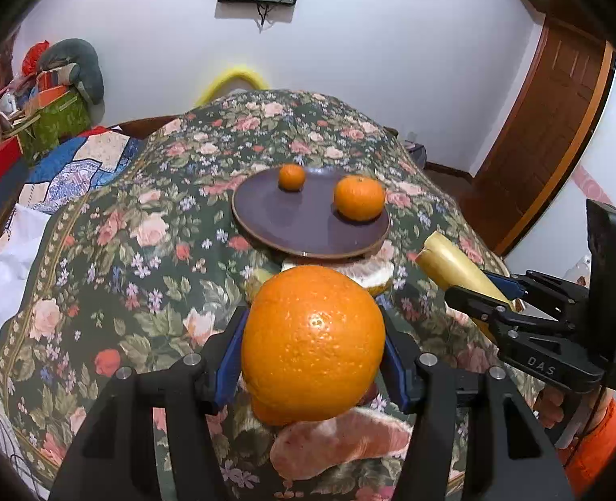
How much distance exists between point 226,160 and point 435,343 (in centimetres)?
40.7

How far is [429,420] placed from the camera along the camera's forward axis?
0.047 m

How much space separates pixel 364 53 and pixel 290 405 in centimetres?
158.9

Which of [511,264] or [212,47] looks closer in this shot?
[212,47]

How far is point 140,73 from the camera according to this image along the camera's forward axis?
863 millimetres

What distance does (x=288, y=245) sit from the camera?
239mm

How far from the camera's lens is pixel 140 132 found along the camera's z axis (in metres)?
0.663

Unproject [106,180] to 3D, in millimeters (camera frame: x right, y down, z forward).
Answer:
(-602, -205, 534)

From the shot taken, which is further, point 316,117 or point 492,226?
point 492,226

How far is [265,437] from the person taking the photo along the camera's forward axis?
0.421ft

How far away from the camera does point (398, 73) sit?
1.184 metres

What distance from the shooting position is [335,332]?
7.3 centimetres

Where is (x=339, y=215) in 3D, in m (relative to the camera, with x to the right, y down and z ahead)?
(0.040, -0.044, 0.306)

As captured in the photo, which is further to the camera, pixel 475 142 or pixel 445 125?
pixel 475 142

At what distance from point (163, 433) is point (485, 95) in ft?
7.685

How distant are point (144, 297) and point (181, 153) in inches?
13.40

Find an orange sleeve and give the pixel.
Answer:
[596,444]

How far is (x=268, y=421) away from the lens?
128 millimetres
